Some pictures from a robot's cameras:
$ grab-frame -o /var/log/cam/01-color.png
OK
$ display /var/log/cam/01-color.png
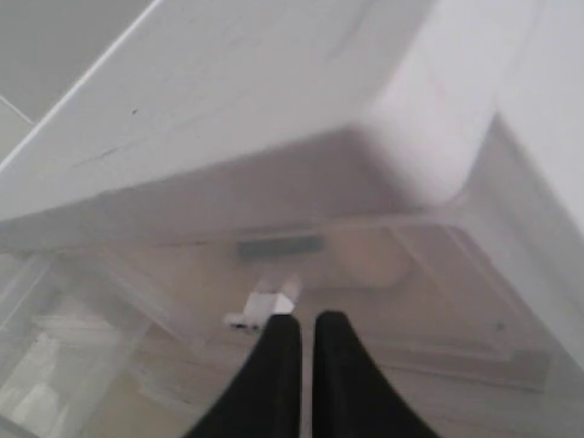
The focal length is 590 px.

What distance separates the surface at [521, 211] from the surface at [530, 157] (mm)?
11

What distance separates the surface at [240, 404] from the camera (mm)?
84

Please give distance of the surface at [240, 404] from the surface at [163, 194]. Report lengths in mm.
59

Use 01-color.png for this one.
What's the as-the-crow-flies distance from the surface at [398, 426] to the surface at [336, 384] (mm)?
13

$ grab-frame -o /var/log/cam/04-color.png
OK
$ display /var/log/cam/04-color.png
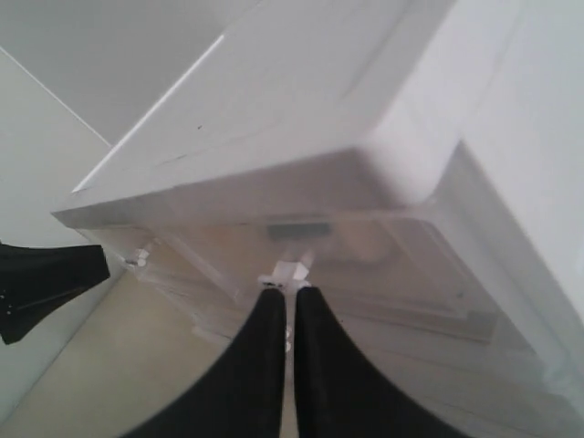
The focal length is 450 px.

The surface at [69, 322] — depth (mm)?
869

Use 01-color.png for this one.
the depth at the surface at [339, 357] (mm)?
97

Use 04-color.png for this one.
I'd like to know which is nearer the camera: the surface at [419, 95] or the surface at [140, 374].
surface at [419, 95]

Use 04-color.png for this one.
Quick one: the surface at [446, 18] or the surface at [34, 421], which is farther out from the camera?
surface at [34, 421]

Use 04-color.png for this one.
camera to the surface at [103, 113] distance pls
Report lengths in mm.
810

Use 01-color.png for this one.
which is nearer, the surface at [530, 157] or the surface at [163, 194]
surface at [530, 157]

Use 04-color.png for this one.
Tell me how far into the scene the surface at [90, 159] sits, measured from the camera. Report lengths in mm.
910

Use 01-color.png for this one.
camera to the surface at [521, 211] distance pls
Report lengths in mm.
110

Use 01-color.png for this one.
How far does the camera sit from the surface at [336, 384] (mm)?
89

